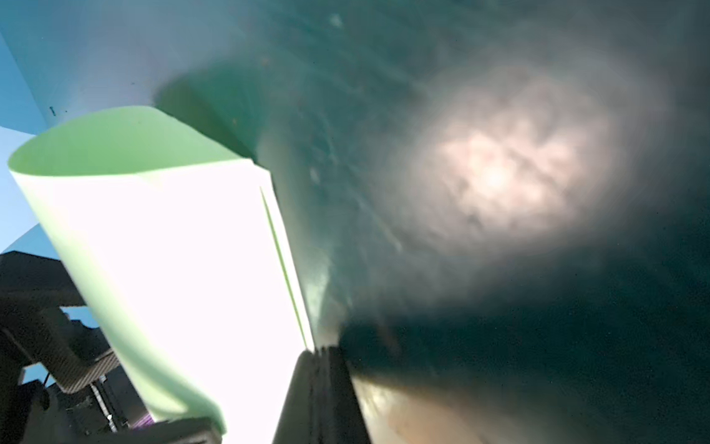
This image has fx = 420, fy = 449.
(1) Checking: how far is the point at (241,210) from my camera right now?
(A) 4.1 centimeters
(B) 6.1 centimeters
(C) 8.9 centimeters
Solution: (C)
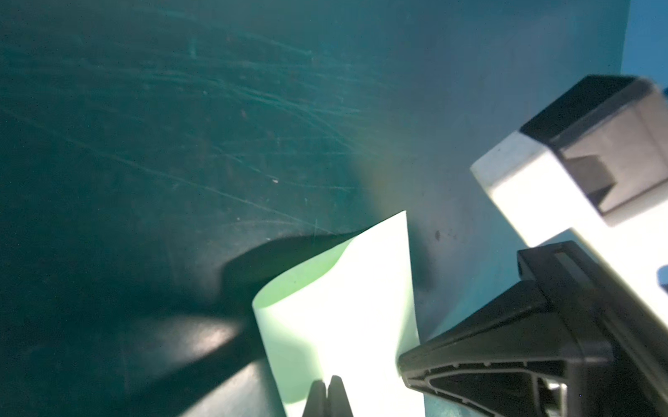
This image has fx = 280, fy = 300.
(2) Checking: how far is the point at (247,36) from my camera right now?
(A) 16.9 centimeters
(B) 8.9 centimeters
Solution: (B)
